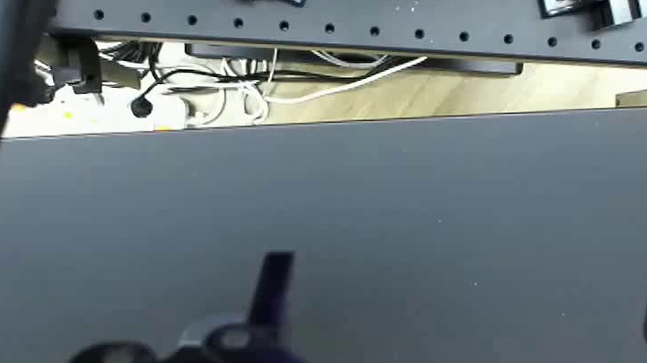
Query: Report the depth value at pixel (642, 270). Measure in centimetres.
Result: 47.0
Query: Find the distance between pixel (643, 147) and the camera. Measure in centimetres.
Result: 46.1
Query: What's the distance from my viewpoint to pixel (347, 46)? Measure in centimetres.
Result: 44.2
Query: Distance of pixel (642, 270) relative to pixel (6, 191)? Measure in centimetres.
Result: 45.4
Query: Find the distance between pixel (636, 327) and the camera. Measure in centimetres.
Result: 47.5
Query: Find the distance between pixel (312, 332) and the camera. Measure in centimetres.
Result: 47.3
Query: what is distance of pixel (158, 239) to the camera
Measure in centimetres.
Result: 46.5
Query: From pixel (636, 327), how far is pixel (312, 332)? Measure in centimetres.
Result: 24.0
